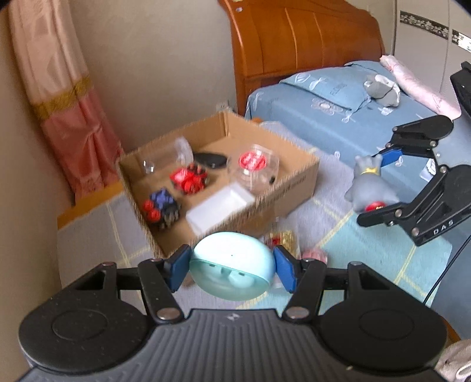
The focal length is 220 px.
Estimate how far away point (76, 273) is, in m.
0.271
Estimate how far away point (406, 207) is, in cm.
14.8
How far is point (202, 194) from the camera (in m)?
0.353
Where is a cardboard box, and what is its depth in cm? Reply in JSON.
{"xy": [224, 132], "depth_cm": 47.6}
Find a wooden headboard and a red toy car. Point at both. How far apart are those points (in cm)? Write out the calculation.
Wooden headboard: pixel (280, 39), depth ≈ 92.2 cm
Red toy car: pixel (190, 179), depth ≈ 34.4 cm
Offset across the image ≈ 87.0 cm
Depth offset = 92.2 - 34.4 = 57.8 cm
Straight-line distance = √(offset across the image² + depth offset²) = √(87.0² + 57.8²) = 104.5 cm
